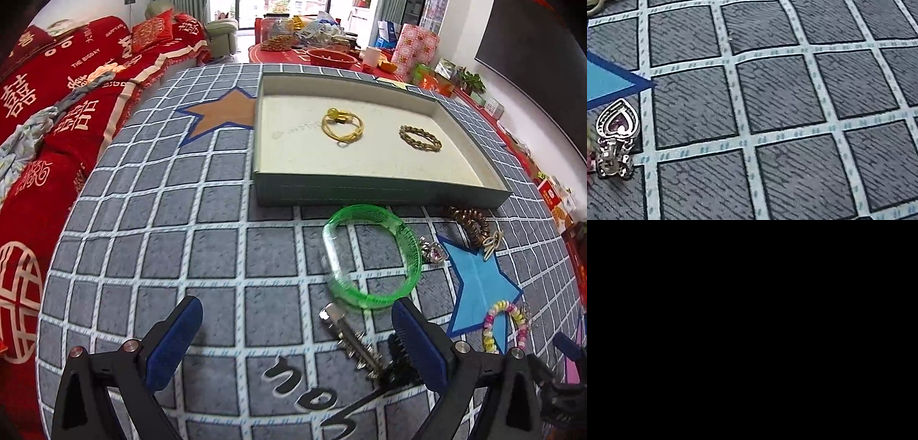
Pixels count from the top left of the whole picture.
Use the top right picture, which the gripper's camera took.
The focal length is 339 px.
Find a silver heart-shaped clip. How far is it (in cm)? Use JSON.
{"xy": [616, 142], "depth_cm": 13.2}
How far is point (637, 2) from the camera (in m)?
0.181
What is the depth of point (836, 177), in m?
0.124
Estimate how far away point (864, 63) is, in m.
0.153
